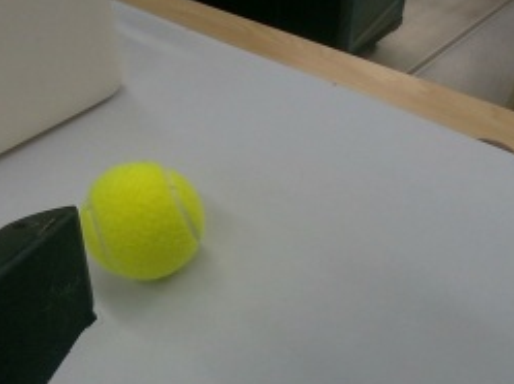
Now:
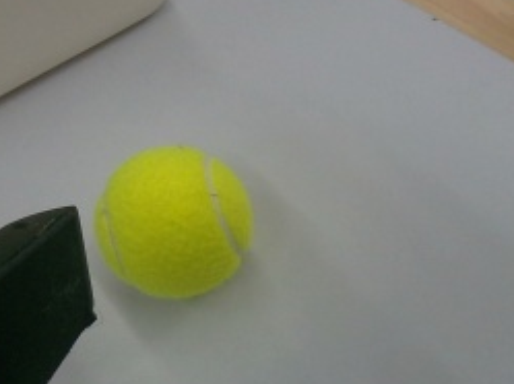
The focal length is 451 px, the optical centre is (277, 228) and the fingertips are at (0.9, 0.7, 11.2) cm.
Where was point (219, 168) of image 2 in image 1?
[176, 174]
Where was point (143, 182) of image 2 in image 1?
[118, 180]
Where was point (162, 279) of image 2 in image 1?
[136, 252]
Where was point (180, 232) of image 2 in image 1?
[149, 212]
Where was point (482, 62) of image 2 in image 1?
[373, 110]
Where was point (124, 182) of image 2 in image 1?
[104, 182]
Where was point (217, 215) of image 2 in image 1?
[176, 201]
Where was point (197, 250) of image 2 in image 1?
[162, 226]
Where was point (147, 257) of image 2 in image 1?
[124, 233]
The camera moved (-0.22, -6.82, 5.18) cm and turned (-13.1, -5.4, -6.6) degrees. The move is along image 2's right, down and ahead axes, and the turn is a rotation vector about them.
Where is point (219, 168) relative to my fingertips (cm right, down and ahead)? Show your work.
Match in image 1: (176, 174)
Lens distortion: small
Corrected for the turn = (176, 174) rotated by (13.1, 5.4, 6.6) degrees = (229, 57)
Shift in y = 57 - 168 = -111 px
Pixels from centre = 57 - 228 = -171 px
Depth = (focal length * move down - pixels from centre * move ahead) / shift = (451 * (-6.82) - (-171) * 5.18) / (-111) = (-3075.82 - (-885.78)) / (-111) = -2190.04 / (-111) = 19.7 cm
Right of the camera = (x - centre x) * depth / focal length = (219 - 277) * 19.7 / 451 = -2.5 cm
Down from the camera = (y - centre y) * depth / focal length = (168 - 228) * 19.7 / 451 = -2.6 cm
Offset = (right, down, depth) - fingertips = (-2.5, -2.6, 19.7) - (0.9, 0.7, 11.2) = (-3.4, -3.3, 8.5) cm
If I closed now, would that point be between the fingertips? no
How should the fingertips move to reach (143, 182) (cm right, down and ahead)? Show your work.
Match in image 1: (118, 180)
Lens distortion: small
Corrected for the turn = (118, 180) rotated by (13.1, 5.4, 6.6) degrees = (170, 58)
Shift in y = 58 - 182 = -124 px
Pixels from centre = 58 - 228 = -170 px
Depth = (focal length * move down - pixels from centre * move ahead) / shift = (451 * (-6.82) - (-170) * 5.18) / (-124) = (-3075.82 - (-880.6)) / (-124) = -2195.22 / (-124) = 17.7 cm
Right of the camera = (x - centre x) * depth / focal length = (143 - 277) * 17.7 / 451 = -5.3 cm
Down from the camera = (y - centre y) * depth / focal length = (182 - 228) * 17.7 / 451 = -1.8 cm
Offset = (right, down, depth) - fingertips = (-5.3, -1.8, 17.7) - (0.9, 0.7, 11.2) = (-6.2, -2.5, 6.5) cm
If I closed now, would that point be between the fingertips? no
